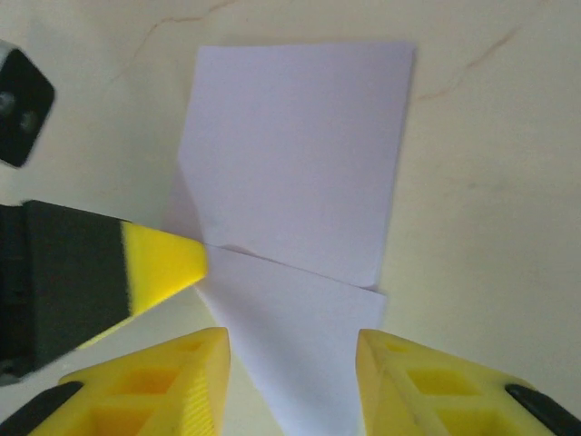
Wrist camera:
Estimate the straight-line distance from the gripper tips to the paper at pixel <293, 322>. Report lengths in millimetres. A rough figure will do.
It measures 75 millimeters.

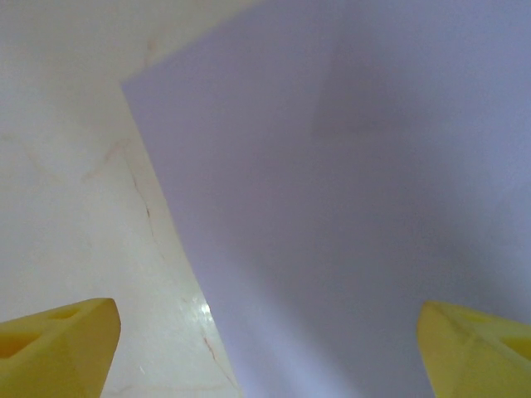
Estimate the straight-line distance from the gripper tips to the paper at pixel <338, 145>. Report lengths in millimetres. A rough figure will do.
It measures 62 millimeters.

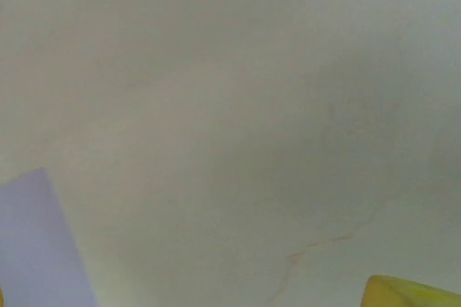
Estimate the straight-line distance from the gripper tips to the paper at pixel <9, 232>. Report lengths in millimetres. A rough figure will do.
It measures 139 millimeters.

